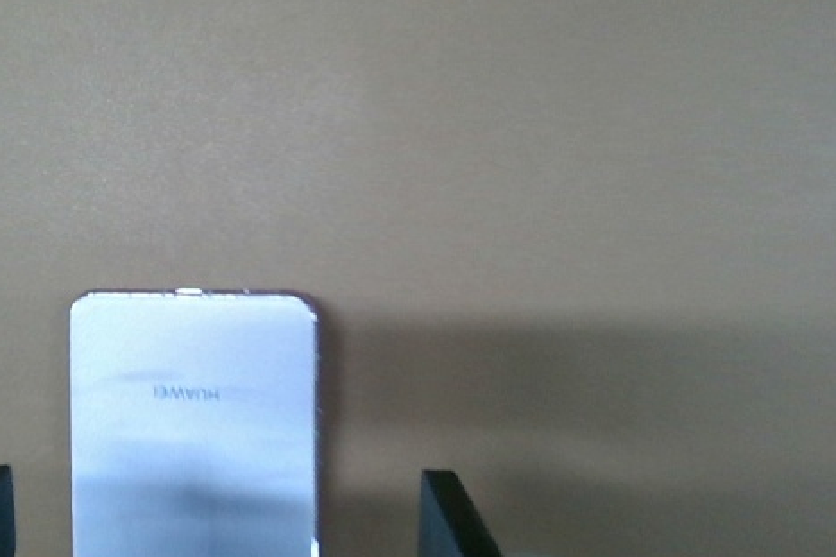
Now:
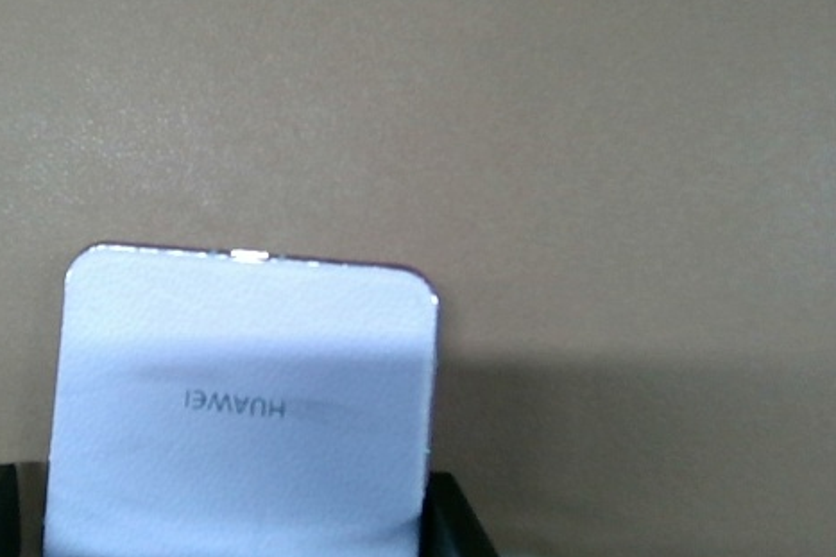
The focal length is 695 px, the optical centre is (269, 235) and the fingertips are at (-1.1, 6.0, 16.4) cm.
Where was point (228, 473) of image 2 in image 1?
[185, 439]
